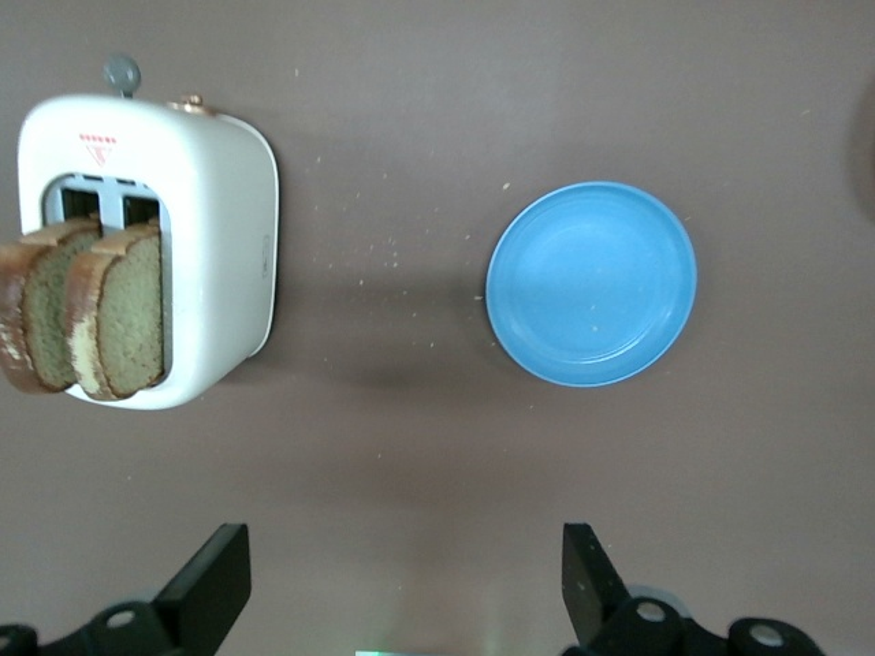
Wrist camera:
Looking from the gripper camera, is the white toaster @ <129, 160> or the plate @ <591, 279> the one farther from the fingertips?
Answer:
plate
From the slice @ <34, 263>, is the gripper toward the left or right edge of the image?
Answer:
right
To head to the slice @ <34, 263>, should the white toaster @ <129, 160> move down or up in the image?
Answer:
down
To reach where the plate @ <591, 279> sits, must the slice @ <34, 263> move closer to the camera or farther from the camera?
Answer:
farther
